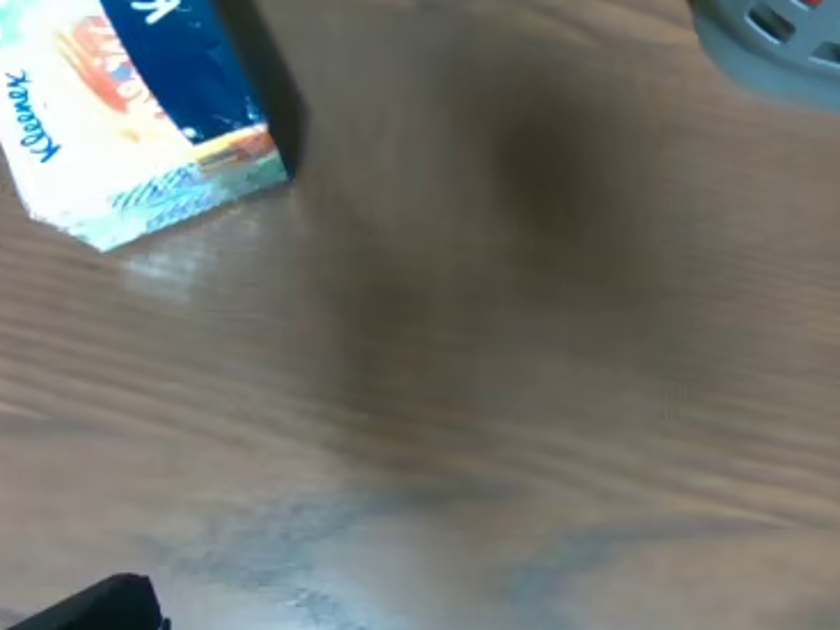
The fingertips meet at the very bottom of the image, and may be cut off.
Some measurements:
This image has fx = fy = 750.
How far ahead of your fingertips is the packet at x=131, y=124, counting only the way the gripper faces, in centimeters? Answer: Around 15.8 centimeters
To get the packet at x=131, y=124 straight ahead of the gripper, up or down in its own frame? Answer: Up
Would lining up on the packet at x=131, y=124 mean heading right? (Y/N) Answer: N
